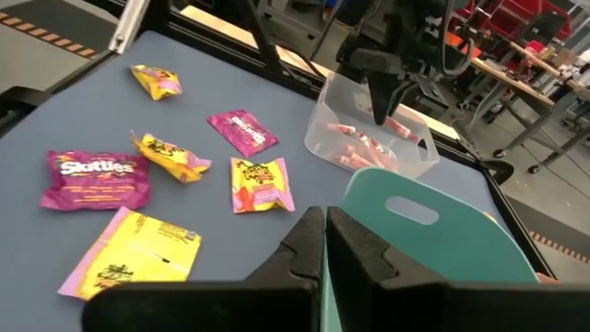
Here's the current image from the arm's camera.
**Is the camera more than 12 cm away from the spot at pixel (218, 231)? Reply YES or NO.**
YES

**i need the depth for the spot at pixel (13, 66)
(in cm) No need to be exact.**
around 138 cm

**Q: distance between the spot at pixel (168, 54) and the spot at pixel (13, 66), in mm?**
around 1466 mm

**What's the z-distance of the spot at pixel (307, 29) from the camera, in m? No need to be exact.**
around 2.65 m

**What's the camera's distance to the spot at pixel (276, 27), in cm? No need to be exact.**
around 305 cm

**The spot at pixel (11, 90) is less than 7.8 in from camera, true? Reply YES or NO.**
NO

